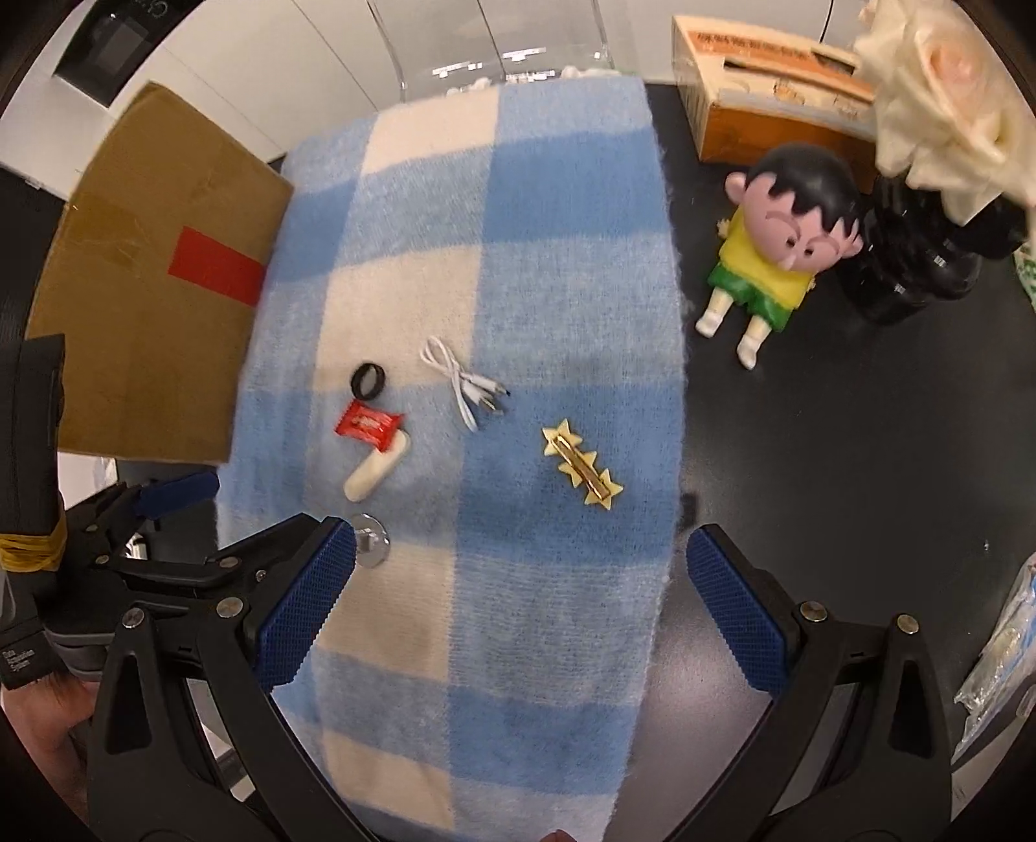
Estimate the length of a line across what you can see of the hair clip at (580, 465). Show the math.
Real size: about 5.8 cm
Endpoints: (548, 427), (612, 504)
Size in pixels = sqrt((612 - 548)^2 + (504 - 427)^2) = 100 px
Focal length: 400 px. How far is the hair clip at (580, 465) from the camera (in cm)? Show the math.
Depth = focal length * real size / size in pixels = 400 * 5.8 / 100 = 23.2 cm
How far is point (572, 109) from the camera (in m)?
0.262
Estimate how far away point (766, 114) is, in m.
0.171
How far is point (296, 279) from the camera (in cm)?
29.9
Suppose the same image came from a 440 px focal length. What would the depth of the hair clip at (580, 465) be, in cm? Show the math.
Depth = focal length * real size / size in pixels = 440 * 5.8 / 100 = 25.5 cm
